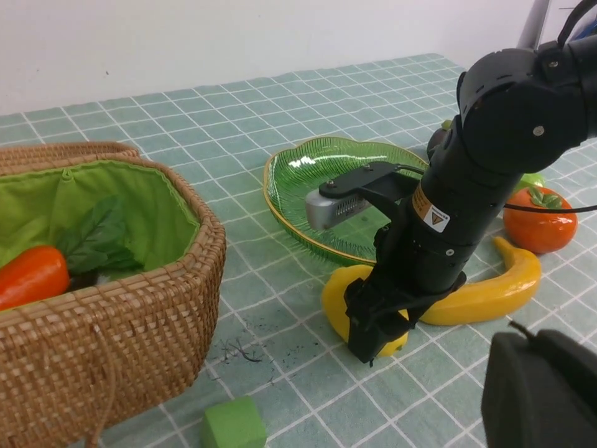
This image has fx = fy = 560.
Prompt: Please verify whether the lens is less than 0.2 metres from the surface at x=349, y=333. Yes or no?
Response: no

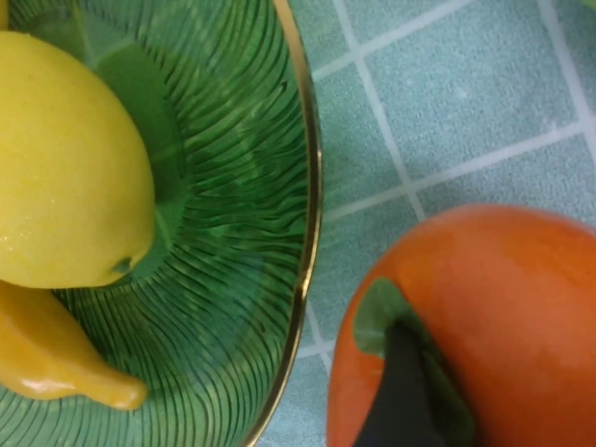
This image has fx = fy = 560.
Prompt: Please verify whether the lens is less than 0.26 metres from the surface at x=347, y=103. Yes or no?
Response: yes

